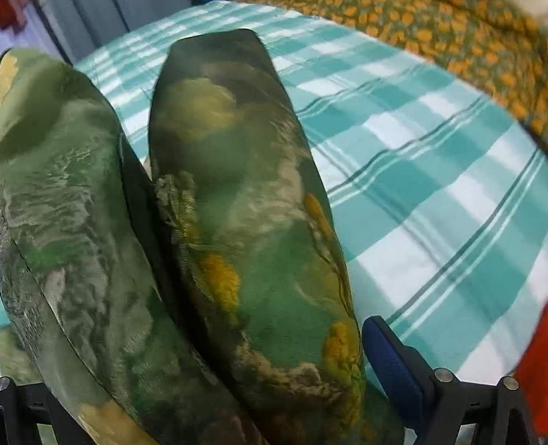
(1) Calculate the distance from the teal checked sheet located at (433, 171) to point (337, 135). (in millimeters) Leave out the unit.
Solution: 157
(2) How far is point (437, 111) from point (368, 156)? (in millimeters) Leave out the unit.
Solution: 221
